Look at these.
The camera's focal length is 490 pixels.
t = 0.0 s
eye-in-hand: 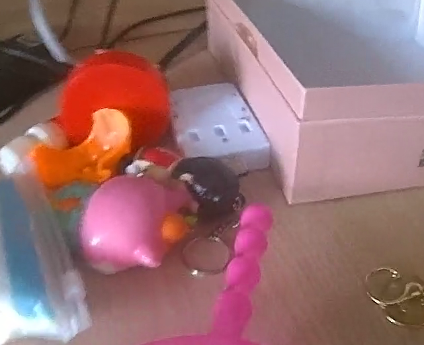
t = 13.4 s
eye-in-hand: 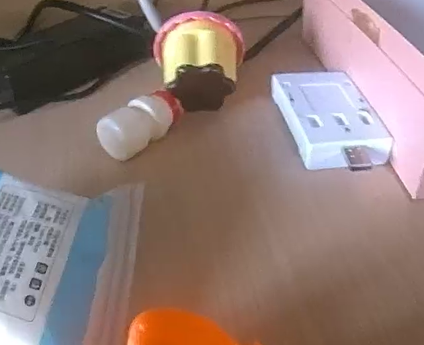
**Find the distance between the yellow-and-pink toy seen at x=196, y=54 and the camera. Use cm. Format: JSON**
{"answer_cm": 28}

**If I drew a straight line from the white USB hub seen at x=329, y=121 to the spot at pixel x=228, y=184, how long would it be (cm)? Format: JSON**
{"answer_cm": 7}

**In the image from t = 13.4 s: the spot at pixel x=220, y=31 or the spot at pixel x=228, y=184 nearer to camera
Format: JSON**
{"answer": "spot at pixel x=228, y=184"}

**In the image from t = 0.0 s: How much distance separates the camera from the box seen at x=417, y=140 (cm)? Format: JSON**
{"answer_cm": 25}

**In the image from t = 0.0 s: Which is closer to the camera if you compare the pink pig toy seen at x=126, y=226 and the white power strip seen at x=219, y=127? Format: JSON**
{"answer": "pink pig toy"}

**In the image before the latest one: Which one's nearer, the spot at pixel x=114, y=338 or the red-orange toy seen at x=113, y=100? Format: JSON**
{"answer": "spot at pixel x=114, y=338"}

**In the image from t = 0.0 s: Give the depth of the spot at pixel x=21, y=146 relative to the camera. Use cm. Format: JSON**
{"answer_cm": 27}

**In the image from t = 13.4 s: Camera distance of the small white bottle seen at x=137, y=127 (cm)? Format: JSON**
{"answer_cm": 26}

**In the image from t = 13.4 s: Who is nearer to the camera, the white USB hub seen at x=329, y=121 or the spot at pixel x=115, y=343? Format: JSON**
{"answer": "spot at pixel x=115, y=343"}

